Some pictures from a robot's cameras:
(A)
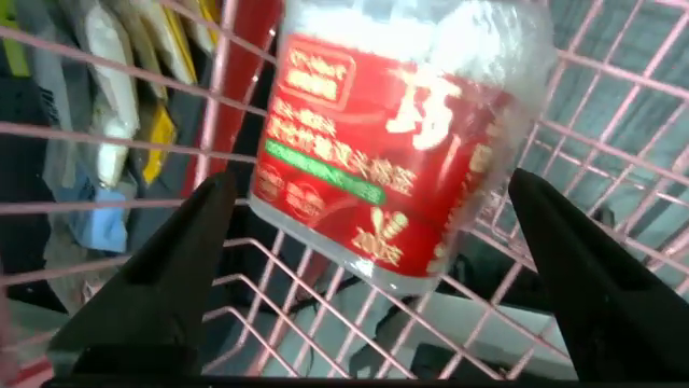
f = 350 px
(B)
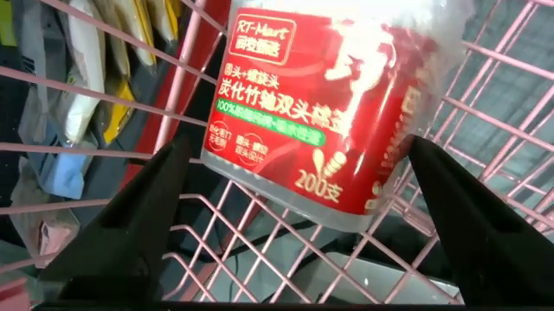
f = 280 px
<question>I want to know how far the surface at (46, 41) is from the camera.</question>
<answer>Roughly 35.4 cm.</answer>
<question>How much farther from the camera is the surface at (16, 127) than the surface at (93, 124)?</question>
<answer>Roughly 12.3 cm.</answer>
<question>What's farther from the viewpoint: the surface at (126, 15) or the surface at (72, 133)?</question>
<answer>The surface at (72, 133).</answer>
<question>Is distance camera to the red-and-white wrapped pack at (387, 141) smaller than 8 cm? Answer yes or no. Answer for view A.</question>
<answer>No.</answer>
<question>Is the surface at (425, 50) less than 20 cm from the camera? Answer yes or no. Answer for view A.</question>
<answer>Yes.</answer>
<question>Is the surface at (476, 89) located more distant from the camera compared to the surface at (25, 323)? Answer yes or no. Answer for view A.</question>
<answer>No.</answer>
